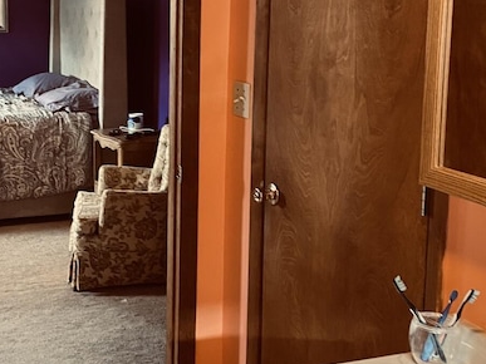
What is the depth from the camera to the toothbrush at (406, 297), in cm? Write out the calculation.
Edge pixels: (396, 275), (421, 323)
True span across the view ~ 10.4 cm
Apparent span = sqrt((421 - 396)**2 + (323 - 275)**2) = 54 px
Focal length ~ 780 px
Depth = focal length * true span / apparent span = 780 * 10.4 / 54 = 150.2 cm
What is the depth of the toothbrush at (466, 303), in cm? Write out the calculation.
Edge pixels: (478, 290), (450, 326)
True span across the view ~ 8.4 cm
Apparent span = sqrt((478 - 450)**2 + (326 - 290)**2) = 46 px
Depth = focal length * true span / apparent span = 780 * 8.4 / 46 = 142.4 cm
